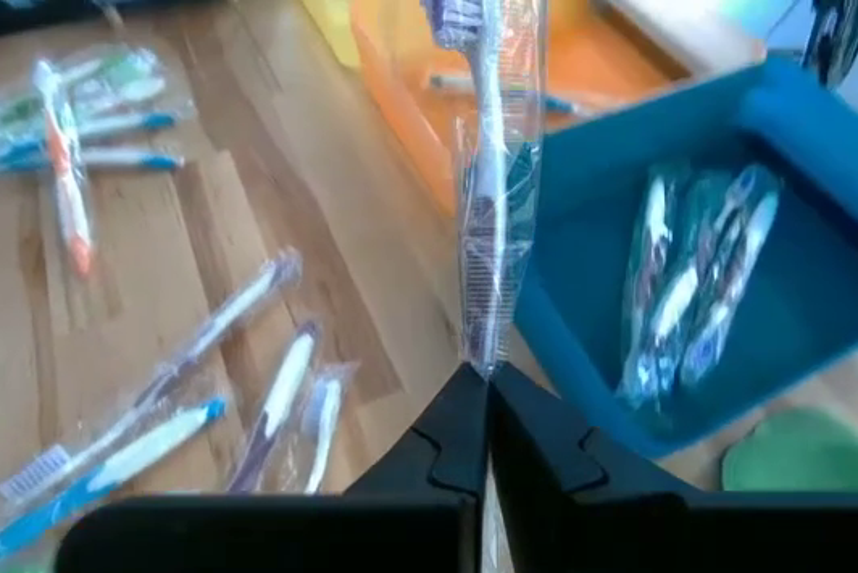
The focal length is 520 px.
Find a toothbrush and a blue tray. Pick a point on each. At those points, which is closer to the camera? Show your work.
Toothbrush: pixel (144, 452), depth ≈ 25.7 cm
Blue tray: pixel (849, 276), depth ≈ 32.6 cm
Comparison: 25.7 < 32.6
Closer to the camera: toothbrush
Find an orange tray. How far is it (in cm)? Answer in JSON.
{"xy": [610, 66], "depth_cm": 44.7}
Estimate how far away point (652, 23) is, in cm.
44.5
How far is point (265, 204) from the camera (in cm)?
36.0
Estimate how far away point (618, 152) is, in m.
0.350
